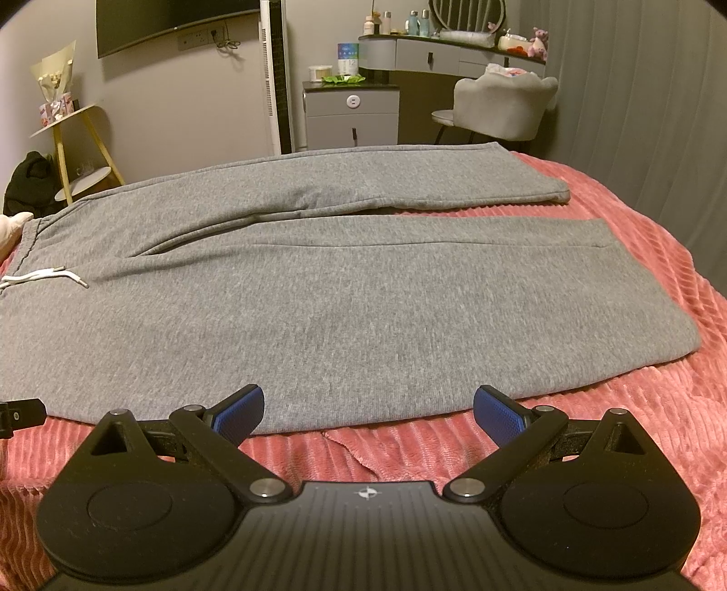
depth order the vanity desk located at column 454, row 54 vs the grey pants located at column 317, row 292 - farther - The vanity desk
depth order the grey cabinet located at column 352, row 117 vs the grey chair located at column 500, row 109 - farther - The grey cabinet
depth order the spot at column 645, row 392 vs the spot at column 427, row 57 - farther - The spot at column 427, row 57
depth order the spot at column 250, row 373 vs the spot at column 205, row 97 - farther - The spot at column 205, row 97
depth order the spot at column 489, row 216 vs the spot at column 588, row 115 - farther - The spot at column 588, row 115
